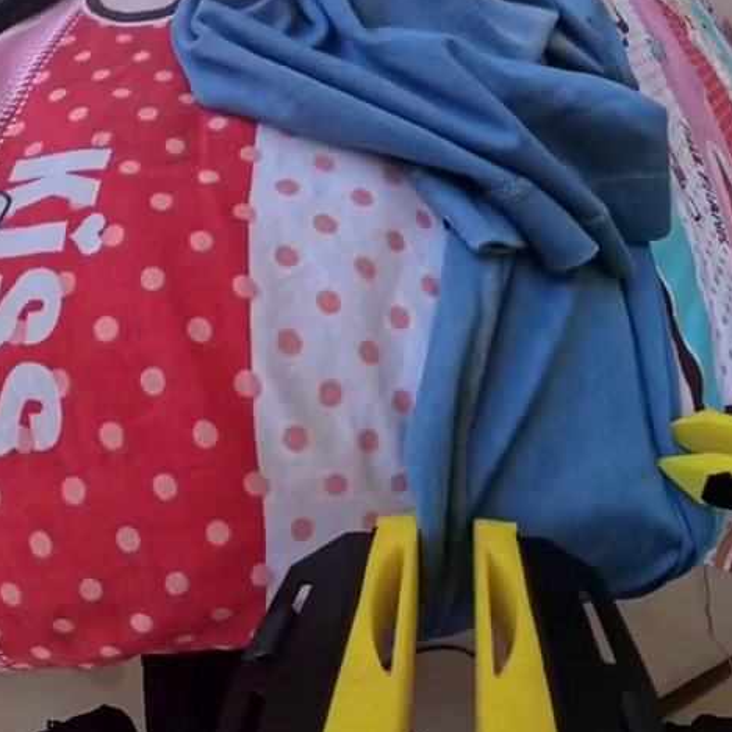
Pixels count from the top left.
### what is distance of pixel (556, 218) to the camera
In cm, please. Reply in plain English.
The depth of pixel (556, 218) is 19 cm.

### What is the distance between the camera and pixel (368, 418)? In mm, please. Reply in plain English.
Along the camera's viewing axis, pixel (368, 418) is 166 mm out.

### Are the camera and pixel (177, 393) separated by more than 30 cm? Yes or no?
no

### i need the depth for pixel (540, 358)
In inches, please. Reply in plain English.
The distance between the lens and pixel (540, 358) is 8 in.

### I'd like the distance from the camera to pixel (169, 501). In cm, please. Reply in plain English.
The depth of pixel (169, 501) is 14 cm.

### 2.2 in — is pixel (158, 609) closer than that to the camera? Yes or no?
no

